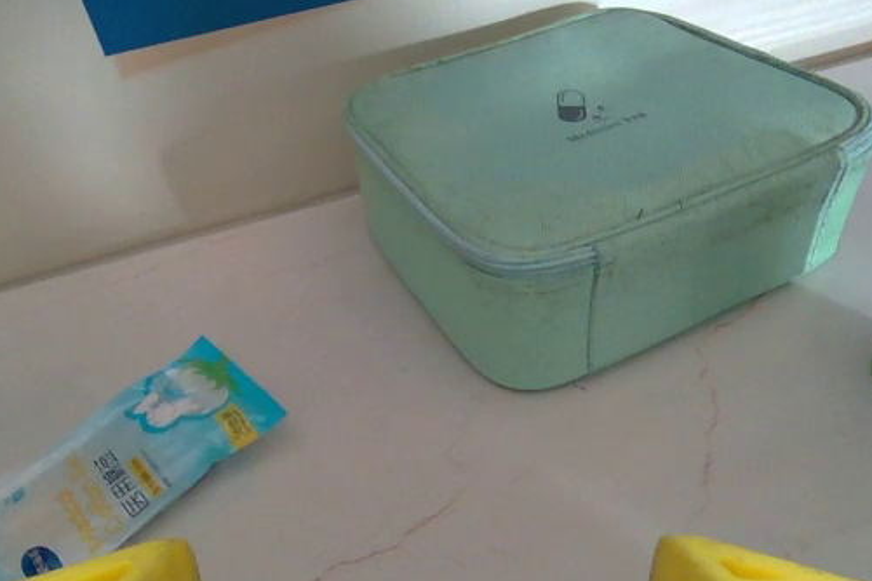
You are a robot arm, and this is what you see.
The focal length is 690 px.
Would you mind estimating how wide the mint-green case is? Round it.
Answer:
11 inches
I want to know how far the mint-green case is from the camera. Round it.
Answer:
14 inches
